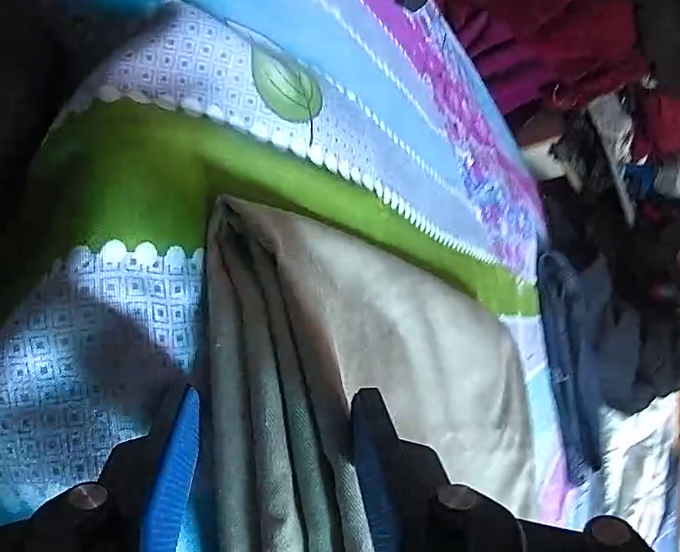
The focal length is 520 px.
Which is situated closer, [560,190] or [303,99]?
[303,99]

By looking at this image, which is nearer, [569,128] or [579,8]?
[579,8]

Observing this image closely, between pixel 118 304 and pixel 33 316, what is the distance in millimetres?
23

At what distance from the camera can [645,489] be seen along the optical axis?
1.175 m

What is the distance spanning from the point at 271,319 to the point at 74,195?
0.220 feet

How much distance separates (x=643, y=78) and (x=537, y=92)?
1.181ft

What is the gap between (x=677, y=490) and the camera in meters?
1.237

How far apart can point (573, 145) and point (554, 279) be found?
2.969ft

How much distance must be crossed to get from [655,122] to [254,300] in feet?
5.323

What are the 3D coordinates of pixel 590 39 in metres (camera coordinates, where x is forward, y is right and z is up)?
(1.057, 0.623, 0.563)

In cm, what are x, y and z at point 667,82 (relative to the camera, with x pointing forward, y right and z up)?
(119.8, 96.2, 54.3)

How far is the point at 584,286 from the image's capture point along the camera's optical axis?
0.925 m

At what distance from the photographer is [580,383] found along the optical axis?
28.49 inches

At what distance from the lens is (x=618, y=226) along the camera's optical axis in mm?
1376

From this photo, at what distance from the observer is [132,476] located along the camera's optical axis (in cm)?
8.4

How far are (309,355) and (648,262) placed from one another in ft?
4.855

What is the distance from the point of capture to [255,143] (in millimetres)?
181

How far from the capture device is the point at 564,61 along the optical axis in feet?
3.729

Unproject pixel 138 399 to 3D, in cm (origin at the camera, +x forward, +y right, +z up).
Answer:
(12.5, -5.2, -3.3)

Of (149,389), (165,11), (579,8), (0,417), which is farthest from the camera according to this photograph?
(579,8)

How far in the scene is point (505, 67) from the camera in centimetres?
113.9

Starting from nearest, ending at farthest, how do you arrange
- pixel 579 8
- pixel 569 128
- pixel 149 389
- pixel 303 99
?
pixel 149 389 < pixel 303 99 < pixel 579 8 < pixel 569 128

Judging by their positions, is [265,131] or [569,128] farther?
[569,128]
